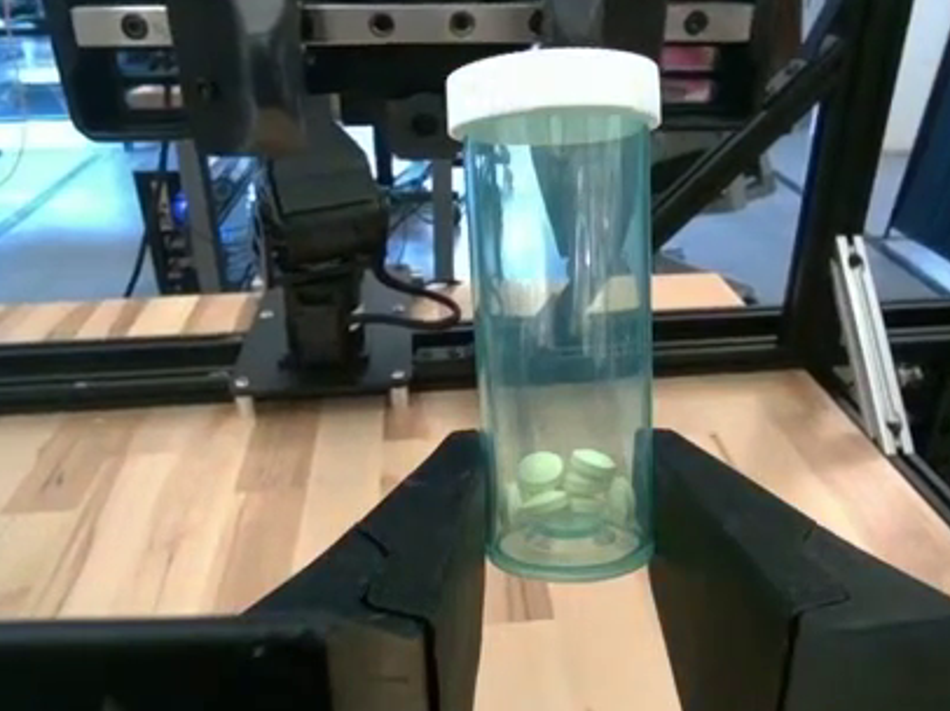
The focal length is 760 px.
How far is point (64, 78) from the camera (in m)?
0.184
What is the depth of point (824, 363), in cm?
56.6
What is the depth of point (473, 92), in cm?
9.1
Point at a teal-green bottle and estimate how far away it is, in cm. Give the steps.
Location: (553, 342)
Edge pixels: (553, 47), (553, 581)
Span in pixels = 581 − 47 = 534 px
True span ≈ 6.5 cm
Depth = focal length × true span ÷ span in pixels = 760 × 6.5 ÷ 534 = 9.3 cm
